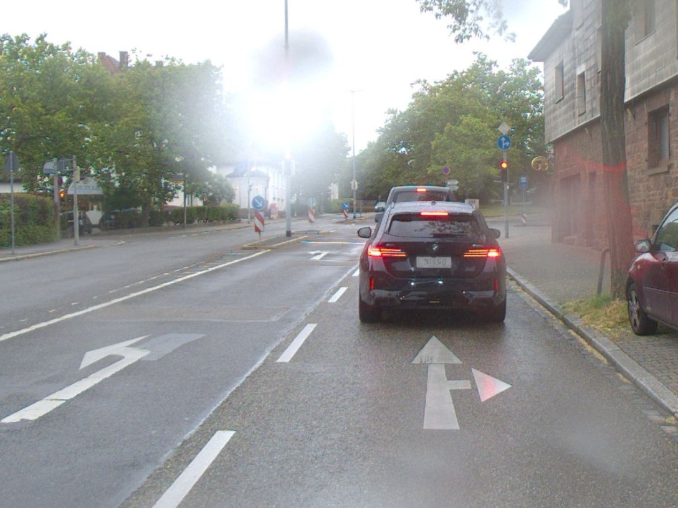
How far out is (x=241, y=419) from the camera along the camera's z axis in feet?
23.8

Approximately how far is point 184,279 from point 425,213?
8242mm

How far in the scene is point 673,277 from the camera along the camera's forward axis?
8202mm

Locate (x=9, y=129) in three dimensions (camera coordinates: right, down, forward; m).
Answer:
(-20.84, -7.57, 66.13)

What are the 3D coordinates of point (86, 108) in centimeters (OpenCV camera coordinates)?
(-1570, -874, 6473)

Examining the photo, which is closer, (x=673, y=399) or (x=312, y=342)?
(x=673, y=399)

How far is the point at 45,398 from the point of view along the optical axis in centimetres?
809

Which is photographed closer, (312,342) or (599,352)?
(599,352)

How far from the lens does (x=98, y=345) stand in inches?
433

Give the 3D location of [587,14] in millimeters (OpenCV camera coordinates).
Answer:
(6748, -6241, 26679)

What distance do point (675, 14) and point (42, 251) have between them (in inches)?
903

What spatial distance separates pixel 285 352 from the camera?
1059 centimetres

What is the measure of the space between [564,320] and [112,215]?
2191 inches

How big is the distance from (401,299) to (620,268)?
2.92 metres

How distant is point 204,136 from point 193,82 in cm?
719

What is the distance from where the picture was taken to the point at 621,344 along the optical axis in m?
10.1

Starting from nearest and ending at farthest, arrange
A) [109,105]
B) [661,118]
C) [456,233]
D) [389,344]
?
[389,344], [456,233], [661,118], [109,105]

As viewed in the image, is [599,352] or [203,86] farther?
[203,86]

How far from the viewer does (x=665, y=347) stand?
9673 millimetres

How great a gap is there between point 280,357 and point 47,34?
59.5 m

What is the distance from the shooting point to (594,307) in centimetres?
1281

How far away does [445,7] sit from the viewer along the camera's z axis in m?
14.6

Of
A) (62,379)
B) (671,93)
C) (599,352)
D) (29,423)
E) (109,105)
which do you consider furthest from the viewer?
(109,105)
